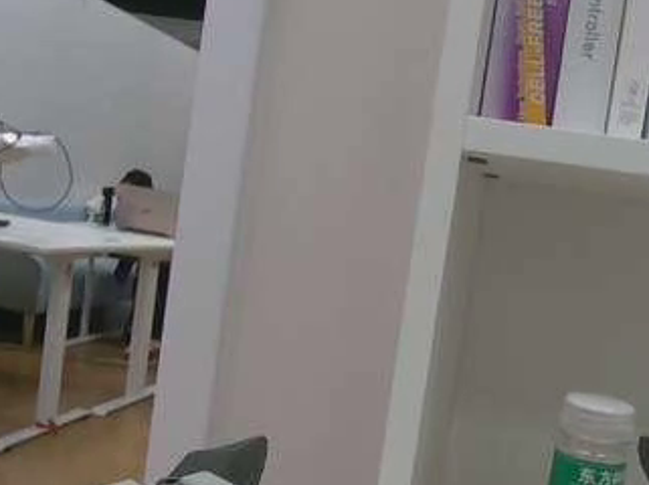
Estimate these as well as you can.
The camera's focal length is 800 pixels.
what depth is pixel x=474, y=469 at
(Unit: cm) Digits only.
64.7
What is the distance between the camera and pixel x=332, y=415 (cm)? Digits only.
68.7
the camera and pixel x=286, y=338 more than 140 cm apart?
no
